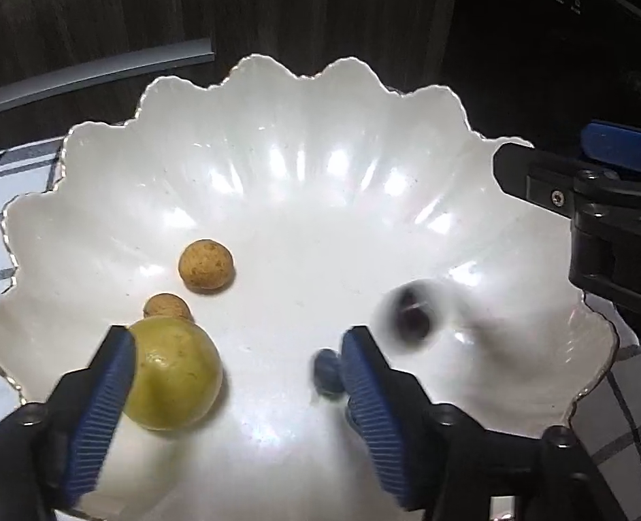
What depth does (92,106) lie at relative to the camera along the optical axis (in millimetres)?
509

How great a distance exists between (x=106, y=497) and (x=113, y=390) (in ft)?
0.195

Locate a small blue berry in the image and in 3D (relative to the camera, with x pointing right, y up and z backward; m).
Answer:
(327,371), at (0.004, -0.050, -0.184)

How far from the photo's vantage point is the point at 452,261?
23.8cm

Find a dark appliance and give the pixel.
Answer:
(583, 35)

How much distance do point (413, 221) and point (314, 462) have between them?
5.99 inches

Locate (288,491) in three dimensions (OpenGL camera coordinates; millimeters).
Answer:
(-9, -97, -156)

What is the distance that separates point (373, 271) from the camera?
23.7cm

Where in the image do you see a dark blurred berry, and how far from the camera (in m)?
(410, 315), 0.221 m

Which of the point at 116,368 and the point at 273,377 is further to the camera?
the point at 273,377

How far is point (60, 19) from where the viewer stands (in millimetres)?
394

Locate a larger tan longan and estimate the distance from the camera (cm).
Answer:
[205,266], 20.0 cm

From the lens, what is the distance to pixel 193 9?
0.473m

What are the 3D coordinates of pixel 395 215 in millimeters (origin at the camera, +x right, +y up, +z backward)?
(47, 27, -258)

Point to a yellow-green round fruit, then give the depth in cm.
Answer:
(174, 379), 14.4 cm

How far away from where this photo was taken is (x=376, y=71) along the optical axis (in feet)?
2.253

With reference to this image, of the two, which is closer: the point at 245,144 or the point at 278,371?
the point at 278,371

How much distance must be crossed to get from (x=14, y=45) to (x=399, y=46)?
61.5cm

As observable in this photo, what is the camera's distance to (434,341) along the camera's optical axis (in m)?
0.212

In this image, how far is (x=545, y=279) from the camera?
0.196 m

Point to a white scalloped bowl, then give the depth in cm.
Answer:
(311,144), 26.3 cm

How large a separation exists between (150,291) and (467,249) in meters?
0.181

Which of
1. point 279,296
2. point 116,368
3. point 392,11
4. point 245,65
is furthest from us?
point 392,11
